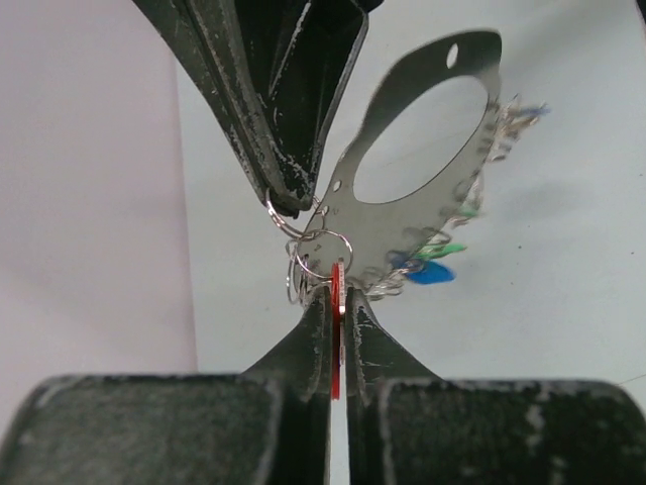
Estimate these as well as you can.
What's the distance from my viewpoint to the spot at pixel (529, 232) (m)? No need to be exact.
Roughly 0.41 m.

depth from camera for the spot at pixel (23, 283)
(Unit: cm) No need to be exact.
I'd say 61 cm.

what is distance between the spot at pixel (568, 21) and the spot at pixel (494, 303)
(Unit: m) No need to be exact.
That's roughly 0.28 m.

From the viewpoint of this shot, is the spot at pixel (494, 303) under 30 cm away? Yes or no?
No.

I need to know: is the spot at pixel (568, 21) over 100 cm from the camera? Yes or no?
No.

